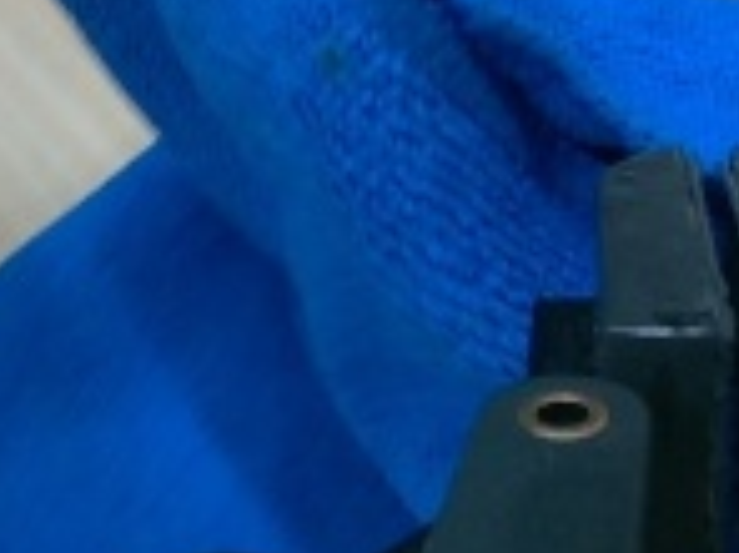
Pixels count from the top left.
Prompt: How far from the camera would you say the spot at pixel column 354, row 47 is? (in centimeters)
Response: I'd estimate 12.4 cm.

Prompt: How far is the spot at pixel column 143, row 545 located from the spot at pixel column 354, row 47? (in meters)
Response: About 0.122 m.

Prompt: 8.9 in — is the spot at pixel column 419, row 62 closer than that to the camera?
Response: yep

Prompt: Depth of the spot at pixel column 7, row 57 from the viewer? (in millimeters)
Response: Around 312 mm.

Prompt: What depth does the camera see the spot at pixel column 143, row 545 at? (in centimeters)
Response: Roughly 21.4 cm.

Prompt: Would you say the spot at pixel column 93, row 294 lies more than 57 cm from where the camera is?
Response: nope

